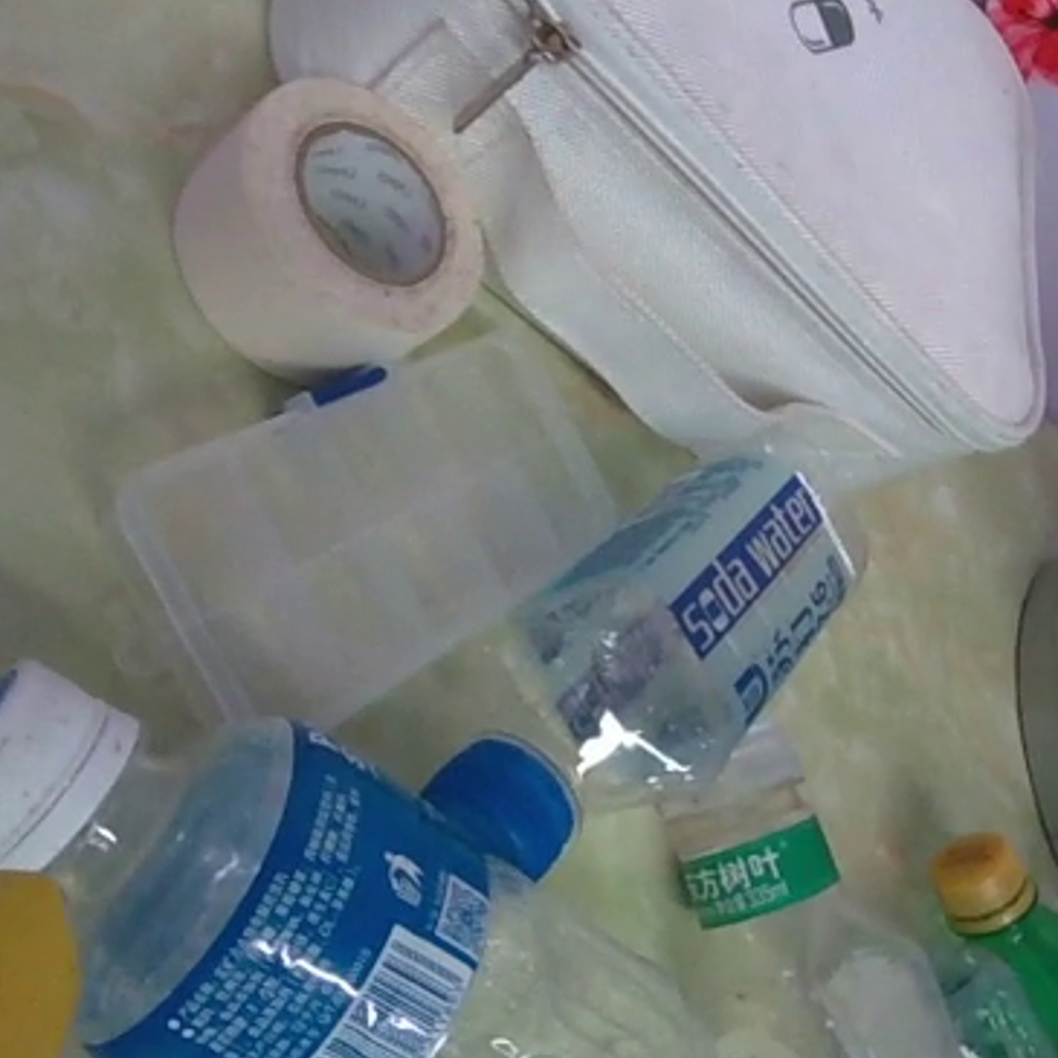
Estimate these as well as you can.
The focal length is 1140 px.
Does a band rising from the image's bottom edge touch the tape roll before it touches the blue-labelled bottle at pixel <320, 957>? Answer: no
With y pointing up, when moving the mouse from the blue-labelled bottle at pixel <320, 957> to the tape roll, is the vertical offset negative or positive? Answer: positive
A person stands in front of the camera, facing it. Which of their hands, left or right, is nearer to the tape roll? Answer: right
